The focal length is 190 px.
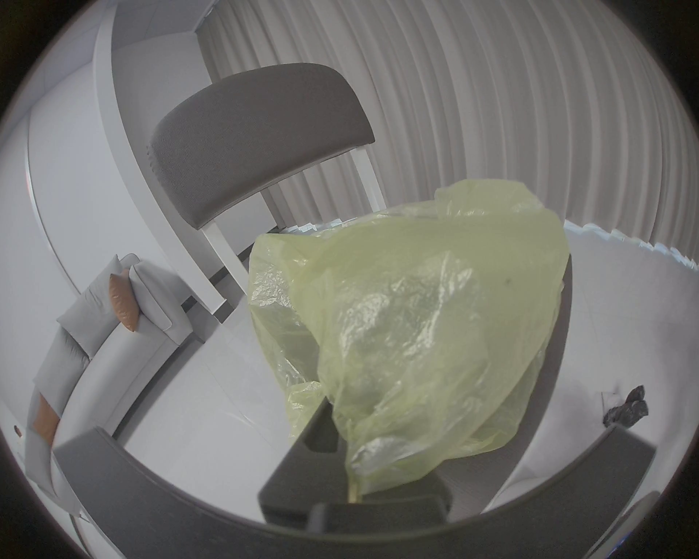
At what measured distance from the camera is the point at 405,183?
1.20 m

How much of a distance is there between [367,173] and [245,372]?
2.965 feet

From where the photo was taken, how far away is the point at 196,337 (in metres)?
0.96

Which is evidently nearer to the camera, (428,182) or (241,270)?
(241,270)

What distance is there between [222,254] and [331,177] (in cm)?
137.7

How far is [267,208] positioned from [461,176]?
200.0cm

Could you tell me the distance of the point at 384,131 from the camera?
3.375ft

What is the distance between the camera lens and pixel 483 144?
2.581 feet

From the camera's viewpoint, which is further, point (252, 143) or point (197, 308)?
point (197, 308)

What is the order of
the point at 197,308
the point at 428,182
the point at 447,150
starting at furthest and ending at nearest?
1. the point at 197,308
2. the point at 428,182
3. the point at 447,150

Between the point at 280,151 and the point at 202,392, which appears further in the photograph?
the point at 202,392

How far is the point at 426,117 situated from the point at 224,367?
1738mm

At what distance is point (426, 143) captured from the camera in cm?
94.5

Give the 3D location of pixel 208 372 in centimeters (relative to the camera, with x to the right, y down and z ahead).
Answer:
(-74.7, 48.6, 78.8)

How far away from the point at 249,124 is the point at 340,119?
0.545ft

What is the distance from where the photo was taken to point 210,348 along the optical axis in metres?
0.93

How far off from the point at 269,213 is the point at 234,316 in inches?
56.64

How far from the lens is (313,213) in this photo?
5.818ft

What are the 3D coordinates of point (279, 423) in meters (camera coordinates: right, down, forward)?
(-0.243, 0.489, 0.528)

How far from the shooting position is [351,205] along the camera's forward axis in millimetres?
1536

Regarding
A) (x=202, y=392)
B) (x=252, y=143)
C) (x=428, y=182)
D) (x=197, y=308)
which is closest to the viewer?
(x=252, y=143)

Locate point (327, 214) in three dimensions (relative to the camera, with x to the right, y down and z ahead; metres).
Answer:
(-0.216, -0.615, 1.698)

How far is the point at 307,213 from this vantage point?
5.984 feet
